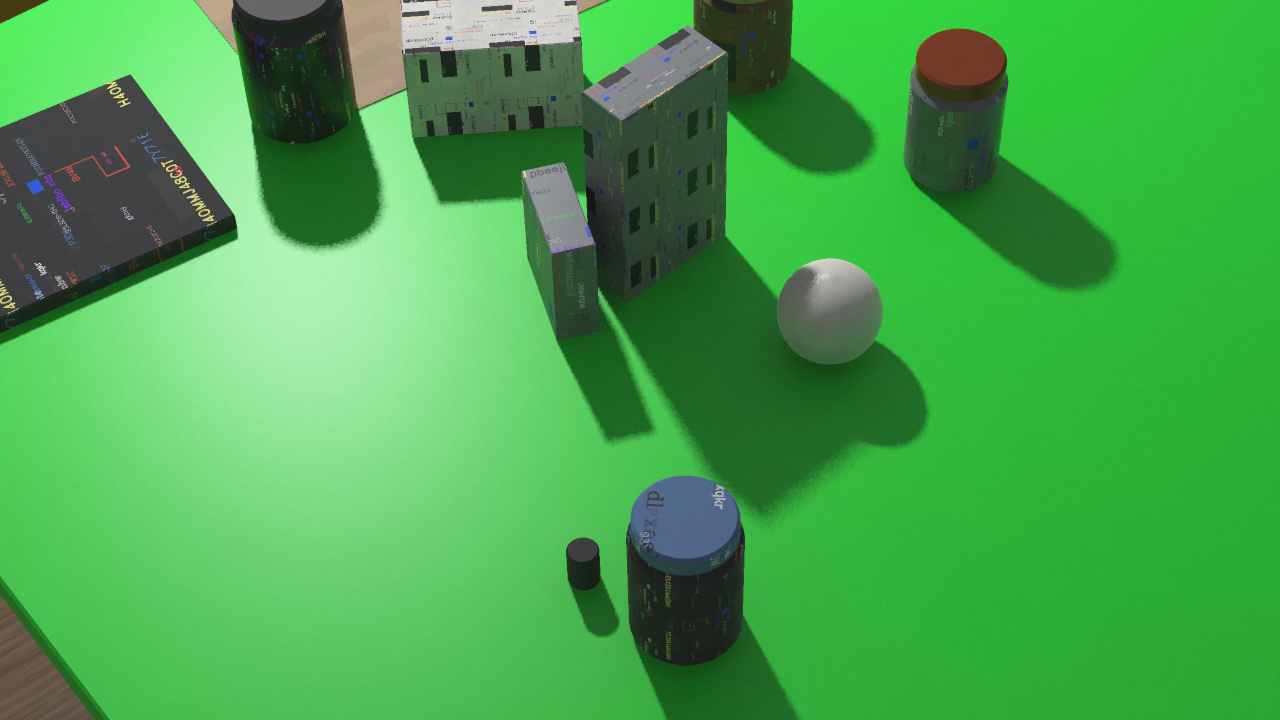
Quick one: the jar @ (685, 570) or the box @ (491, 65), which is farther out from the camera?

the box

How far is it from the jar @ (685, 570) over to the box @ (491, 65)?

approximately 0.46m

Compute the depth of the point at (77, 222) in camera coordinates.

approximately 1.62m

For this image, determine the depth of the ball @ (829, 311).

approximately 1.50m

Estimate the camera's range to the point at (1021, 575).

approximately 1.44m

